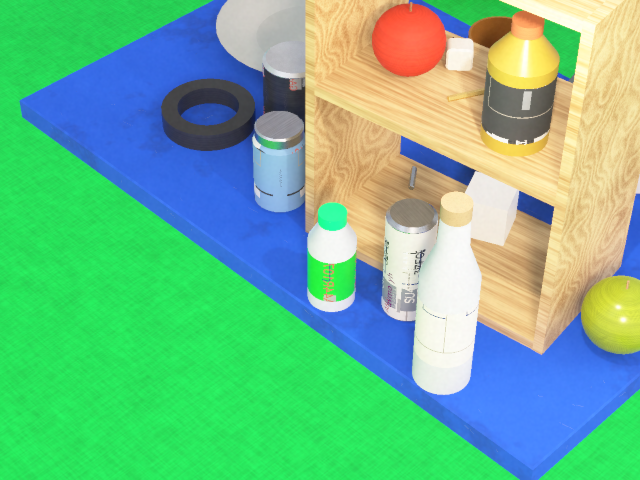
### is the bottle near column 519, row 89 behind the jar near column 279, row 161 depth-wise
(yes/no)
No.

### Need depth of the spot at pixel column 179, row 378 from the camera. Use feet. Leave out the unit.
8.8

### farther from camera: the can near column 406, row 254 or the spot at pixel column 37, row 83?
spot at pixel column 37, row 83

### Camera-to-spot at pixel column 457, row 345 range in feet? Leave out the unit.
4.6

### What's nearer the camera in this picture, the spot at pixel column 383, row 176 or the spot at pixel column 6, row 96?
spot at pixel column 383, row 176

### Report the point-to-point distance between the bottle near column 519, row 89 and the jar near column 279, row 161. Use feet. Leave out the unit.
1.1

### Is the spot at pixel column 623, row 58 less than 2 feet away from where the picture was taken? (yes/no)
No.

